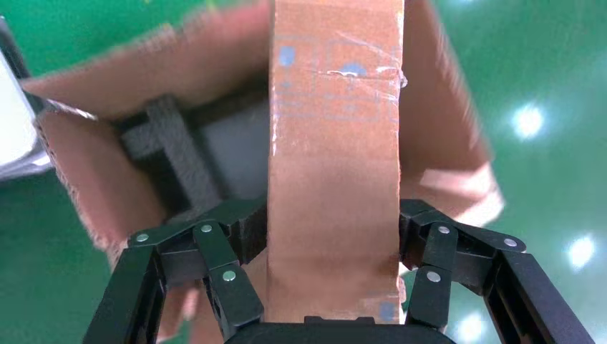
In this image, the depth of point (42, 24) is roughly 18 inches.
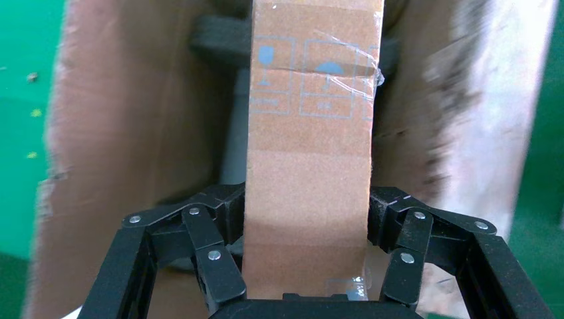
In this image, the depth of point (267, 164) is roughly 5 inches.
